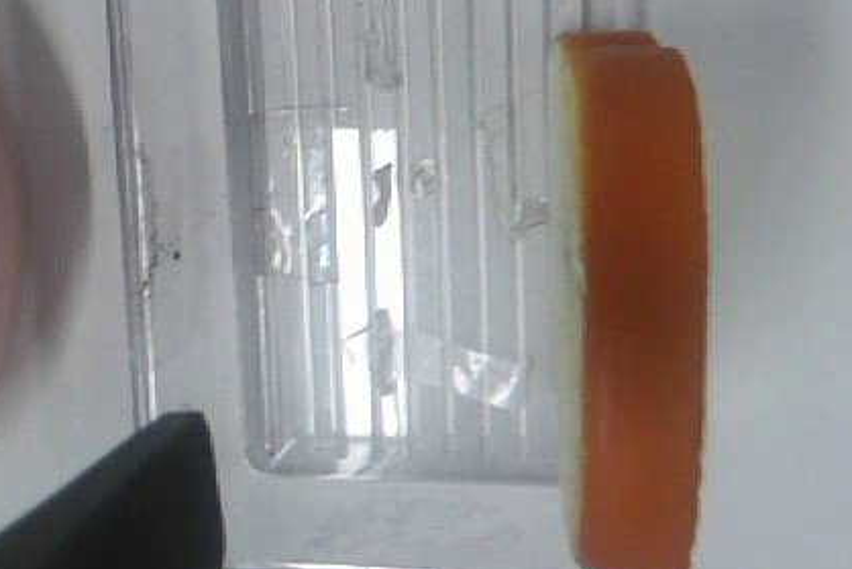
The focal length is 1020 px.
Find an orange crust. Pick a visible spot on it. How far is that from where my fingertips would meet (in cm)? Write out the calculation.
Where the fingertips would meet: at (545, 468), depth ≈ 12.0 cm
Orange crust: at (639, 123), depth ≈ 16.1 cm
Ahead = object depth - fingertip depth = 16.1 - 12.0 = 4.1 cm
Right of the fingertips ≈ 1.5 cm
Down from the fingertips ≈ -4.4 cm
Distance = √(ahead² + right² + down²) = √(4.1² + 1.5² + (-4.4)²) = 6.2 cm
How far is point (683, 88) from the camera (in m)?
0.164
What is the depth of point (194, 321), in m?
0.309
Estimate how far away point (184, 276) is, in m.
0.307
